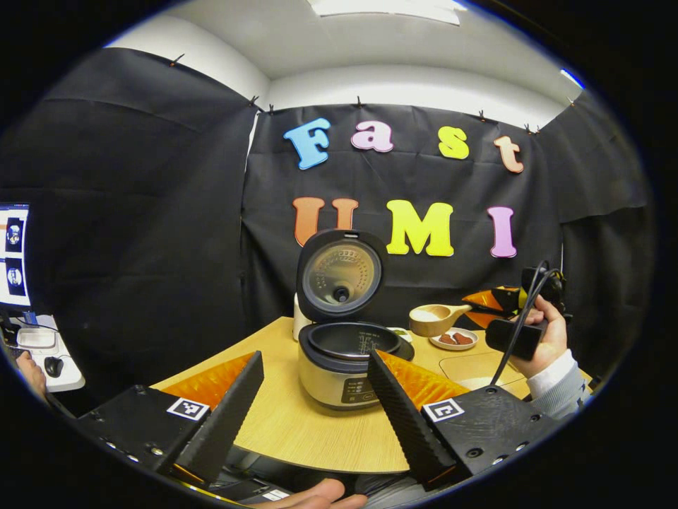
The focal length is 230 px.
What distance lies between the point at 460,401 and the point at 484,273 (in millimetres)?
1168

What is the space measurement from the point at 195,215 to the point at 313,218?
1.865 ft

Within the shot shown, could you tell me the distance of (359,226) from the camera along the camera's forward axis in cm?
110.8

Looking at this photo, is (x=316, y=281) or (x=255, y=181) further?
(x=255, y=181)

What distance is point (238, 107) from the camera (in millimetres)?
915

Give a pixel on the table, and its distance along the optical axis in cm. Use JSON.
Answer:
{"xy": [298, 424], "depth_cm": 29.1}

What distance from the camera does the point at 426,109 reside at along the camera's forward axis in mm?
1038

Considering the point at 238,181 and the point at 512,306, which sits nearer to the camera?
the point at 512,306

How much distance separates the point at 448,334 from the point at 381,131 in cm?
120.1

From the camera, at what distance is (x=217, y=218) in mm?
924

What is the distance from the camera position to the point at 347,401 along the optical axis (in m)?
0.333

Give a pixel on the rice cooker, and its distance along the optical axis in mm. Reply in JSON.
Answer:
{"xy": [344, 371], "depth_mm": 329}

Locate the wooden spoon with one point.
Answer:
(436,318)

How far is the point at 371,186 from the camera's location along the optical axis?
110.4 cm

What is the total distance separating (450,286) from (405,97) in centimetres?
132.7

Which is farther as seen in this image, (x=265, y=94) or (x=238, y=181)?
(x=265, y=94)

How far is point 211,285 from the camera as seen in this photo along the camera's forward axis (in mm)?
901

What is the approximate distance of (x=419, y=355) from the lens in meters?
0.639

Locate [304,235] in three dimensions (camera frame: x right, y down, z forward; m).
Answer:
(-0.172, -0.109, 1.098)

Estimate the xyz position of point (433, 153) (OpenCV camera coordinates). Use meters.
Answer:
(0.533, -0.629, 1.051)
